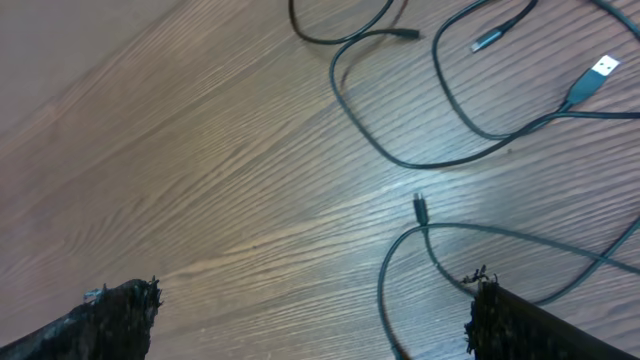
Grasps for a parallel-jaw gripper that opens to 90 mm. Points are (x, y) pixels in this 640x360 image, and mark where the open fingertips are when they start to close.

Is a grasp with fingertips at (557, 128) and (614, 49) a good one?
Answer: Yes

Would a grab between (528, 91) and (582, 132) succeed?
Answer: No

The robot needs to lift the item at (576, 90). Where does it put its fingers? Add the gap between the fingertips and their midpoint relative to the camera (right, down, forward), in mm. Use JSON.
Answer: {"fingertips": [[561, 78], [601, 101]], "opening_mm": 38, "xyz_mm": [235, -79, 286]}

